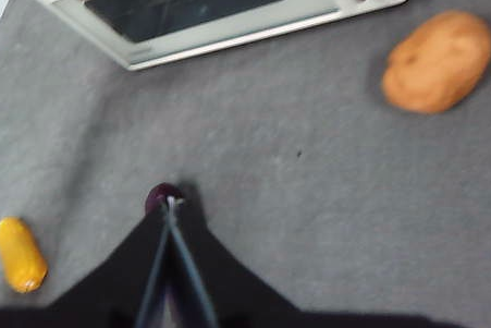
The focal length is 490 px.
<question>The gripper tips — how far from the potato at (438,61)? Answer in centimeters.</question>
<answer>I estimate 32.7cm.</answer>
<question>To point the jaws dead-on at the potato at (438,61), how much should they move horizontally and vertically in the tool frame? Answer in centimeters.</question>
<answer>Shift 20.4cm to the right and 2.4cm down.</answer>
